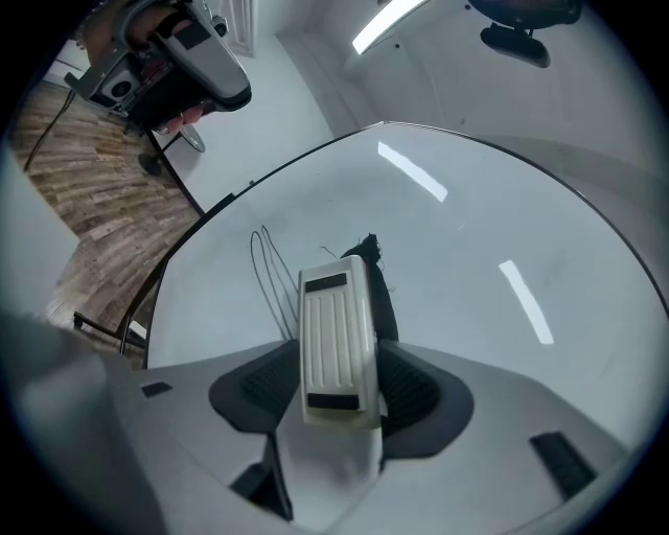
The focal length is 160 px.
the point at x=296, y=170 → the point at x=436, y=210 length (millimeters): 336
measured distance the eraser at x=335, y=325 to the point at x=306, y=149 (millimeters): 2763
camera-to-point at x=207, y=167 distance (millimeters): 1657
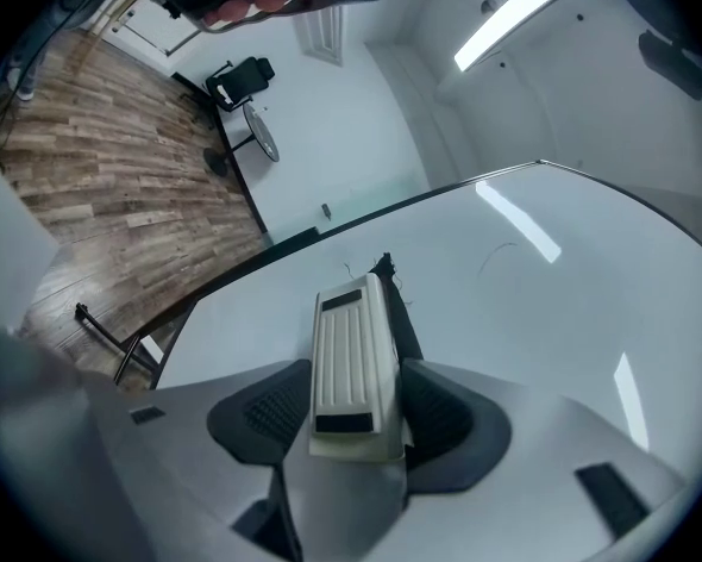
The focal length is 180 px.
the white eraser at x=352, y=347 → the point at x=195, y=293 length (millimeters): 451
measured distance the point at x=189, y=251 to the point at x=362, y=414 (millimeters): 1693
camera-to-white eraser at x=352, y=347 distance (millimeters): 96
